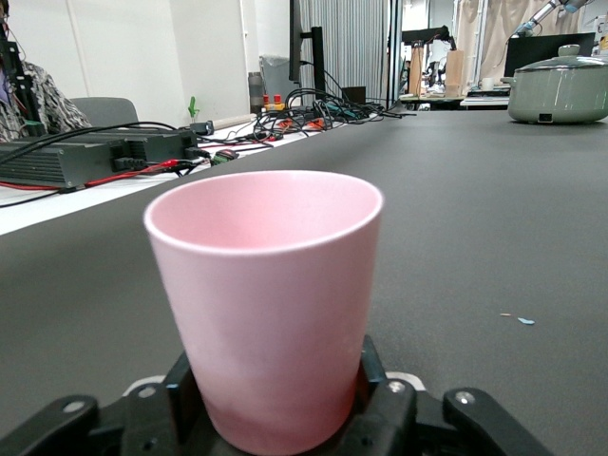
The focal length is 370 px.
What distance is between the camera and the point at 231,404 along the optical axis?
111mm

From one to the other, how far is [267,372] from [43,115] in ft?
5.359

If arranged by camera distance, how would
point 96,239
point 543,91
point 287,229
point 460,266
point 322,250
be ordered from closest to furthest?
point 322,250, point 287,229, point 460,266, point 96,239, point 543,91

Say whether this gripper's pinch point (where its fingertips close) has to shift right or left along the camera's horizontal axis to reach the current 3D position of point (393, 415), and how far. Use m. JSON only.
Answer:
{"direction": "right", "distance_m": 0.034}

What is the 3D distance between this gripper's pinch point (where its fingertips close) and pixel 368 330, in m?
0.047

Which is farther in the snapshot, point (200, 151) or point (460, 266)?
point (200, 151)

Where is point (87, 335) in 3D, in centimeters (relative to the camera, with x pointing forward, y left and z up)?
(18.8, 11.3, -5.4)

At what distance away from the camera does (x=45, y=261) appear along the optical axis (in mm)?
280

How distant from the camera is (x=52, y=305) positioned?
0.219m

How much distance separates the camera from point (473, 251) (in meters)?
0.263

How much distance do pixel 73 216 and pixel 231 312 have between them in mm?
383

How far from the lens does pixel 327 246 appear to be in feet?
0.277

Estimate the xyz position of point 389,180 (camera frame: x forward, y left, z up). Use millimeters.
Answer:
(469, -104, 66)

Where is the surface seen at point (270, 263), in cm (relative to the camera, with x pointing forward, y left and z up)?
(8.1, 0.8, -0.7)

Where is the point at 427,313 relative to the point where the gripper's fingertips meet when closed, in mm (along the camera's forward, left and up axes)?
(31, -74, 19)

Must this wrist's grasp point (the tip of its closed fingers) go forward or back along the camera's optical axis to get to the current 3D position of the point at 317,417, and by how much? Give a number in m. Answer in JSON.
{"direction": "back", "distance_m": 0.049}

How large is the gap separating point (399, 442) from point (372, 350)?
59 millimetres

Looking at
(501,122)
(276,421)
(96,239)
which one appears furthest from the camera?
(501,122)

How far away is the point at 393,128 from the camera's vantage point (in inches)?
40.06

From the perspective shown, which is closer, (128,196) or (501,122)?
(128,196)

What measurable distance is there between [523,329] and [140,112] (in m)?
2.695

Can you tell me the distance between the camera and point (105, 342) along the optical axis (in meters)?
0.182

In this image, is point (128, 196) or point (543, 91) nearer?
point (128, 196)

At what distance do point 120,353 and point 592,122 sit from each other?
1.176 meters

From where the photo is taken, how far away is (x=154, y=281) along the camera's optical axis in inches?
9.49

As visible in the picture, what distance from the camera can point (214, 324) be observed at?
3.64 inches

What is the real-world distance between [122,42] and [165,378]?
2.703m
